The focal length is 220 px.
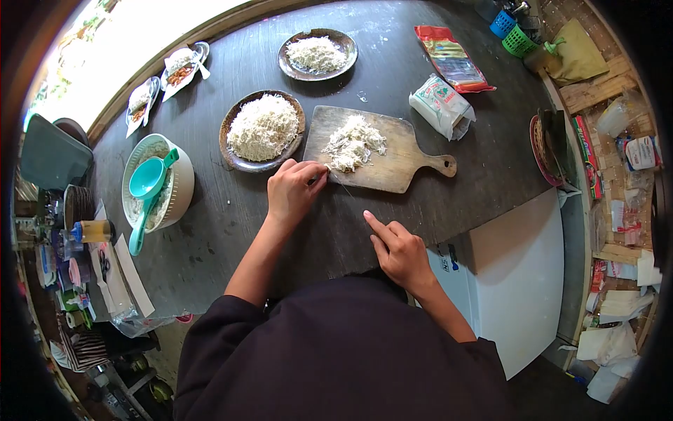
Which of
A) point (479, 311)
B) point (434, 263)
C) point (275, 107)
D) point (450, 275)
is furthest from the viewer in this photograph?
point (434, 263)

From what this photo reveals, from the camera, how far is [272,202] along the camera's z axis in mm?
350

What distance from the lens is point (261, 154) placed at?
1.285ft

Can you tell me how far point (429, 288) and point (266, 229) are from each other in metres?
0.291

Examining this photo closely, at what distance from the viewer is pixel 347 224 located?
42.0 centimetres

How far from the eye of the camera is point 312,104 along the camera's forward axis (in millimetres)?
413

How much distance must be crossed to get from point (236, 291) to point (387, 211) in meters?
0.320

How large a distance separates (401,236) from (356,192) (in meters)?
0.132

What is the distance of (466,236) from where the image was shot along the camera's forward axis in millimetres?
533

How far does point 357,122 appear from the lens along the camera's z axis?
400 mm

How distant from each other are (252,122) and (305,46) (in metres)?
0.229

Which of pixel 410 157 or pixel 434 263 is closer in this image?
pixel 410 157

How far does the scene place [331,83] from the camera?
412mm

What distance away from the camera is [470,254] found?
1.721ft

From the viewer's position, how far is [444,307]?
0.322m

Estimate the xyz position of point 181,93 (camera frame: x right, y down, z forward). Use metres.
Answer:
(-0.451, -0.358, 0.407)

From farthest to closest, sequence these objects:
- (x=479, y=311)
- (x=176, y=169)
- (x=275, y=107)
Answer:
(x=479, y=311)
(x=275, y=107)
(x=176, y=169)

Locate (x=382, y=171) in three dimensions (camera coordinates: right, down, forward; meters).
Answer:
(0.083, -0.092, 0.406)

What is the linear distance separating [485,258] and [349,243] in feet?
1.408

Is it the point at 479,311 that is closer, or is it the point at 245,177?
the point at 245,177

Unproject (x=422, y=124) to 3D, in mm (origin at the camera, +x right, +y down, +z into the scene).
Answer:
(184, -209, 422)

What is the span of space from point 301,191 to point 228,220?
201 mm

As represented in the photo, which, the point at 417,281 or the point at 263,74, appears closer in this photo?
the point at 417,281
